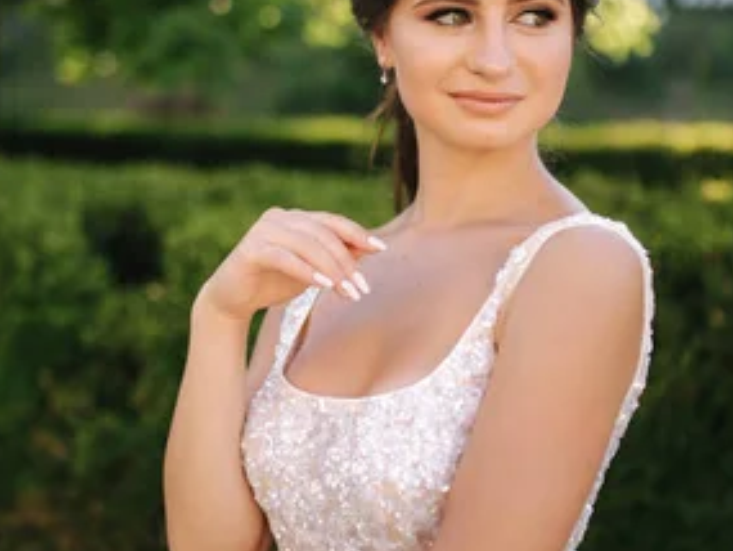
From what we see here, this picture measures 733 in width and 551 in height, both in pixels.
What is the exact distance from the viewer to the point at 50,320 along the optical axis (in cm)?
549

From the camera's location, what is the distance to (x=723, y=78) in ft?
152

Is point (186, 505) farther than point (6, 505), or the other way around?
point (6, 505)

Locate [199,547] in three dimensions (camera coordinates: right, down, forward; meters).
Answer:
(-0.21, 0.34, 2.09)

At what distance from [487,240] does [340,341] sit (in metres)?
0.23

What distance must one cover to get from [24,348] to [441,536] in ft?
12.9

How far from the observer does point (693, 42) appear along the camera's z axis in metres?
48.5

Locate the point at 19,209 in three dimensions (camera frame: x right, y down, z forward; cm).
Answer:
(-122, -23, 583)

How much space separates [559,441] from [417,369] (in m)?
0.26

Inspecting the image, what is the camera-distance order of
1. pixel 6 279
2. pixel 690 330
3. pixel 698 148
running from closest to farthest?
pixel 690 330 < pixel 6 279 < pixel 698 148

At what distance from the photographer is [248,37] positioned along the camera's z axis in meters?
8.93

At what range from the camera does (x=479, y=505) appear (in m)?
1.75

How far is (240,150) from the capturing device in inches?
609

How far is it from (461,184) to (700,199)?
3.98 m

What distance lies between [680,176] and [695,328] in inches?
407

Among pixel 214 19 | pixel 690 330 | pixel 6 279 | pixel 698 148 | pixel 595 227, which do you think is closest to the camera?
pixel 595 227

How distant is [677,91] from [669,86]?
0.84 m

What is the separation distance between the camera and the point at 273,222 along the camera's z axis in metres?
1.91

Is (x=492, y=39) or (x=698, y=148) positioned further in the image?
(x=698, y=148)

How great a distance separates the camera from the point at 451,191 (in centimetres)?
210

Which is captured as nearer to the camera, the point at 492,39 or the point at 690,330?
the point at 492,39

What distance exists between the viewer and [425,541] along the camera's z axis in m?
1.98

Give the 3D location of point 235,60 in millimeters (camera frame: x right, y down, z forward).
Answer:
(-693, -1134, 8816)
